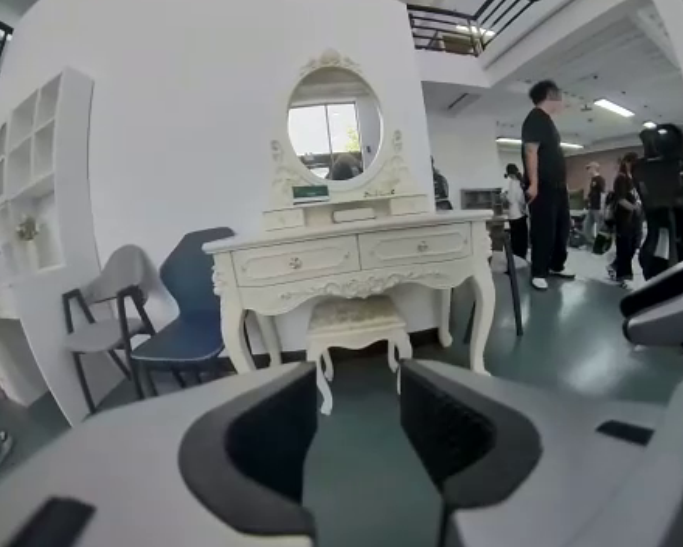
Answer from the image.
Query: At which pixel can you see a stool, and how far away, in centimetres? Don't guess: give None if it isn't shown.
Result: column 356, row 320, 71.5 centimeters
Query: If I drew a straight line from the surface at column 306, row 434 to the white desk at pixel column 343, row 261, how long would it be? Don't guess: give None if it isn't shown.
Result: ~53.8 centimeters.
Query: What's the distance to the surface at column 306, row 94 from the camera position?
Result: ~70.7 centimeters.
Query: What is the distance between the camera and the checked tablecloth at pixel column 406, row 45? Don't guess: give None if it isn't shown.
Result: None
